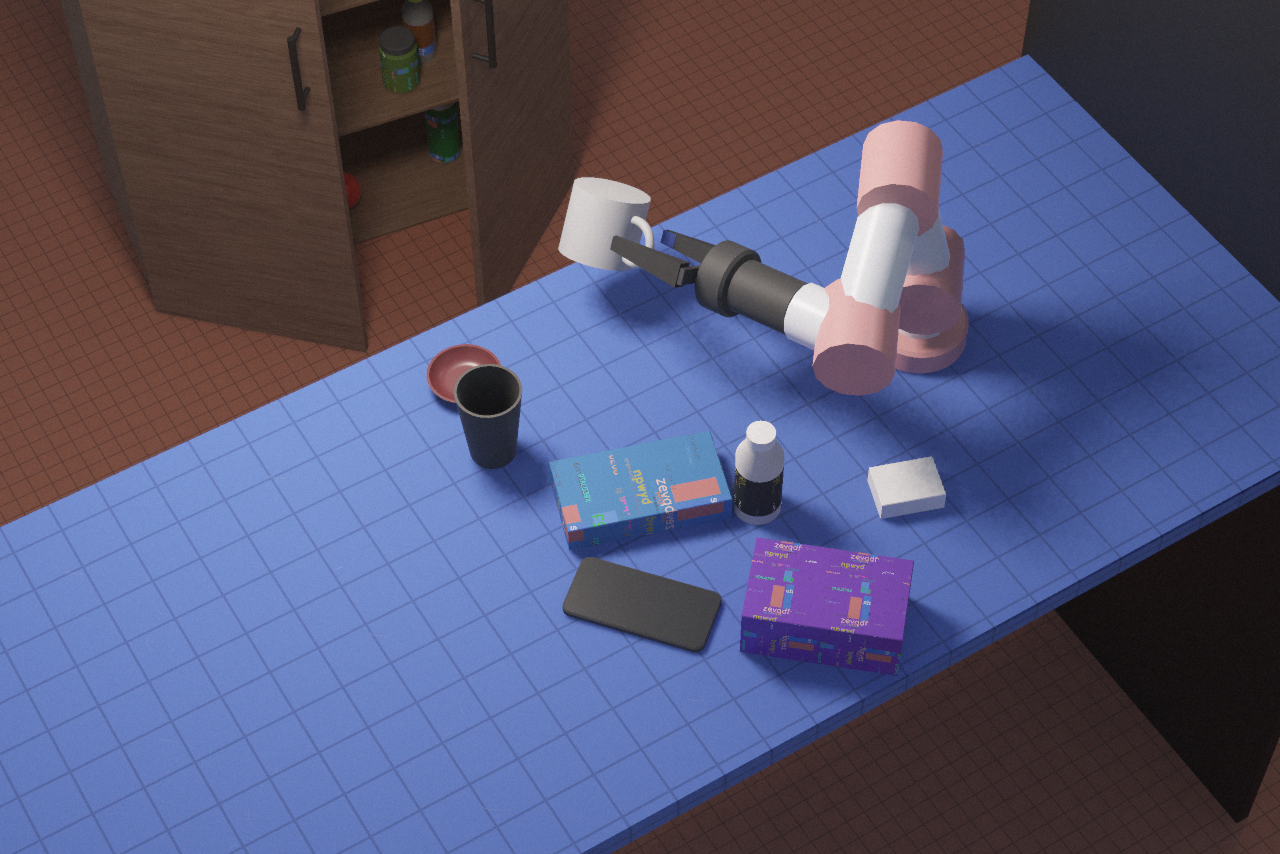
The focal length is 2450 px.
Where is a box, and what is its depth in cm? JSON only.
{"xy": [826, 606], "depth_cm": 243.7}
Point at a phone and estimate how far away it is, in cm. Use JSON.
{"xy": [642, 604], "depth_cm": 250.9}
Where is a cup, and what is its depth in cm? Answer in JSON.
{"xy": [489, 413], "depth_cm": 263.0}
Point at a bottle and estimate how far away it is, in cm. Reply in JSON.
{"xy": [758, 475], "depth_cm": 251.0}
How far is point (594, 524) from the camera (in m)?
2.538
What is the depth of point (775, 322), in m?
2.540
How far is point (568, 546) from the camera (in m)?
2.557
